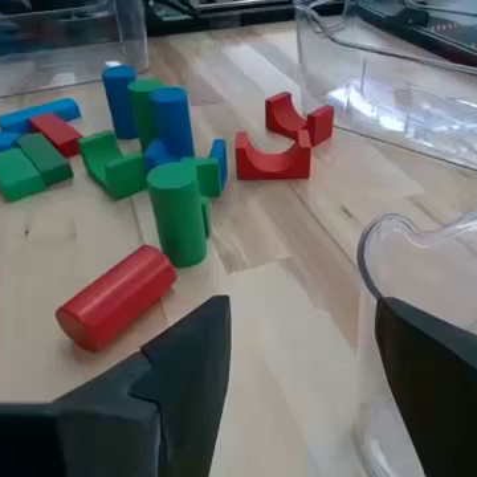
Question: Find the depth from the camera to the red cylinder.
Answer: About 0.228 metres

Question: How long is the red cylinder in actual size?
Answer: About 0.065 metres

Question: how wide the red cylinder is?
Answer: About 0.032 metres

